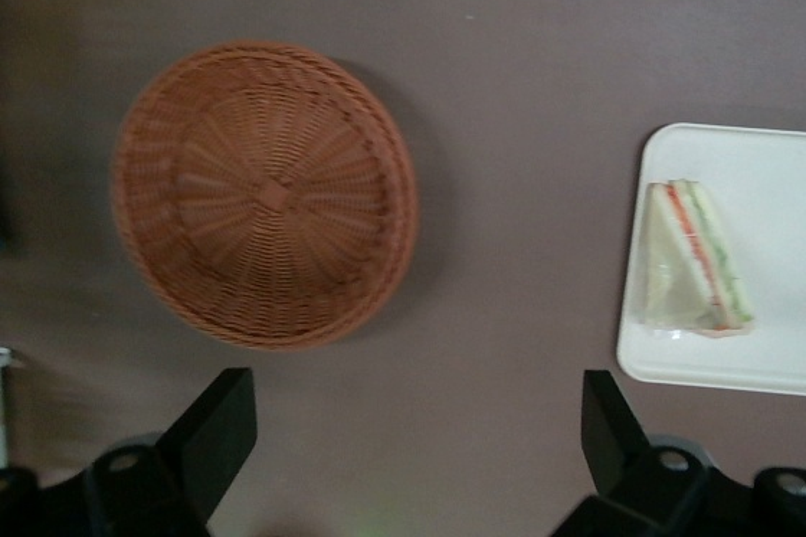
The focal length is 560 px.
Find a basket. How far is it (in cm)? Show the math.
Location: (266, 205)
Endpoints: (152, 83), (377, 308)
Apparent size = √((377 − 152)² + (308 − 83)²) = 318 px
Actual size ≈ 28.9 cm
Depth = focal length × actual size ÷ apparent size = 560 × 28.9 ÷ 318 = 50.9 cm
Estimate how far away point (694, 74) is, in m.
0.520
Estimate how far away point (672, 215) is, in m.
0.538
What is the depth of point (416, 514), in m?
0.637
